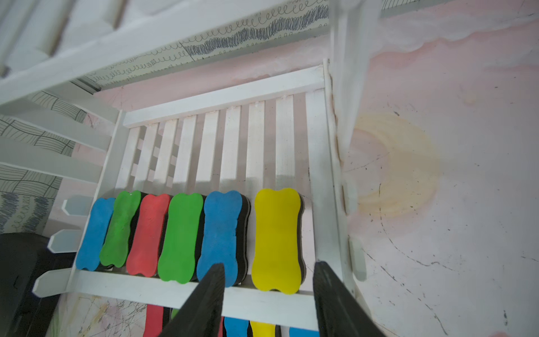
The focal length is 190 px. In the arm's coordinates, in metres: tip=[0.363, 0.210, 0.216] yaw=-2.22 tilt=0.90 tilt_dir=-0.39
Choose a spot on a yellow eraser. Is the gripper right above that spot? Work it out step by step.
Yellow eraser: pixel (277, 233)
Going straight down, the gripper lands at: (287, 265)
Error right in the picture ~ -0.007 m
Error up in the picture ~ 0.020 m
Picture right, in the arm's axes = (cos(yaw), sin(yaw)) = (cos(-2.22), sin(-2.22)) = (-0.605, -0.797)
Picture up, in the arm's axes = (-sin(yaw), cos(yaw)) = (0.797, -0.605)
Move = error right * picture right + error up * picture up = -0.007 * (-0.605, -0.797) + 0.020 * (0.797, -0.605) = (0.020, -0.007) m
New position = tip + move = (0.363, 0.210) + (0.020, -0.007) = (0.383, 0.203) m
Length of the move = sqrt(0.020**2 + (-0.007)**2) = 0.021 m
Lined up (within 0.02 m)? 0.021 >= 0.02, so no
